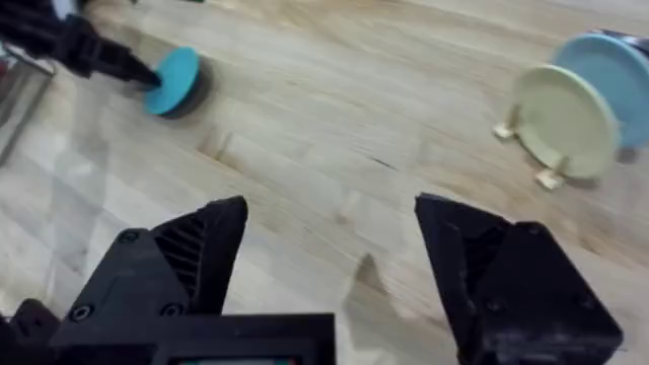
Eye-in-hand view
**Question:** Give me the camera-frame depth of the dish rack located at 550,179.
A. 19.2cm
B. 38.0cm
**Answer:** B. 38.0cm

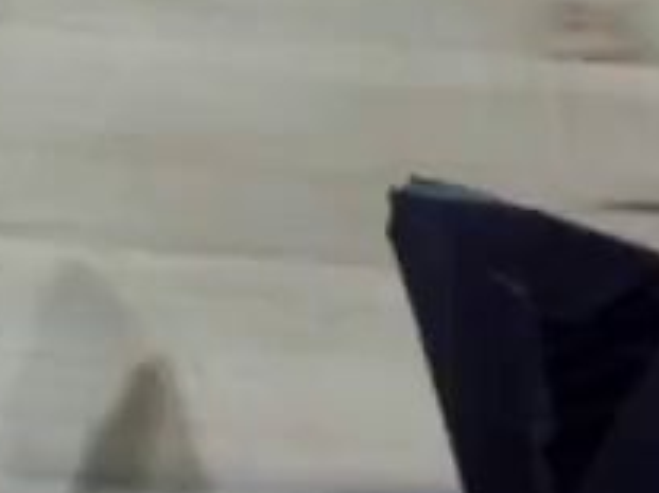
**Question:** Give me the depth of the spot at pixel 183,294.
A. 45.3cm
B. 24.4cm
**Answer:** A. 45.3cm

